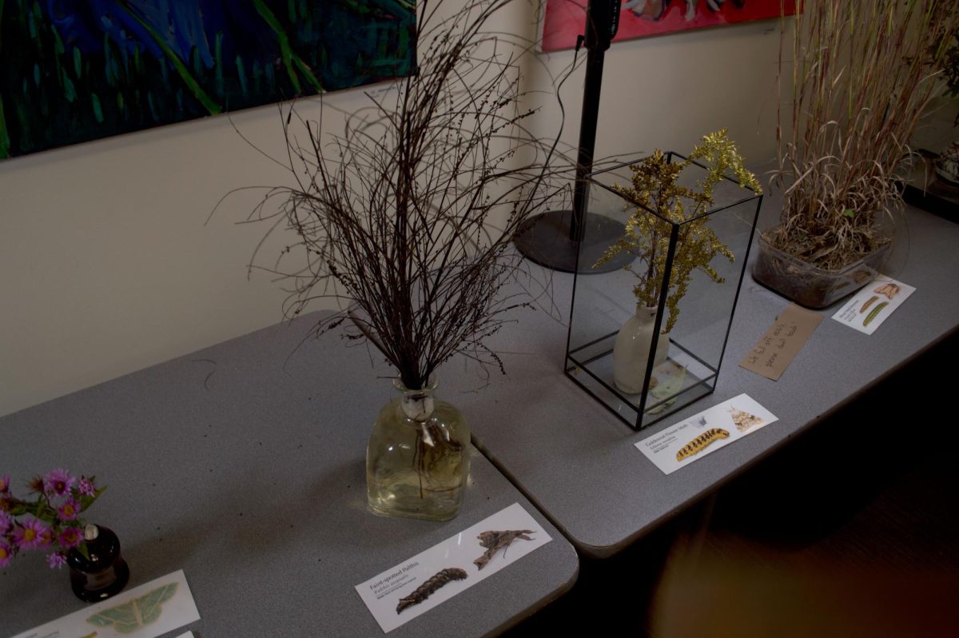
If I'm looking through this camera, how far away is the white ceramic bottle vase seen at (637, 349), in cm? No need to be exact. Approximately 161 centimeters.
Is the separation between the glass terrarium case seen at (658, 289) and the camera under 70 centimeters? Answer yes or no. No
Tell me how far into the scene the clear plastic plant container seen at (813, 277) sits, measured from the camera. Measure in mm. It's roughly 1876 millimeters from the lens.
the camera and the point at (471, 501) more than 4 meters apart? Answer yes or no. No
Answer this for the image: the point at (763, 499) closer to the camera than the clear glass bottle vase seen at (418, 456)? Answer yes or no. No
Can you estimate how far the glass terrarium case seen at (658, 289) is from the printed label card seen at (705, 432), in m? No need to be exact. Close to 0.24 meters.
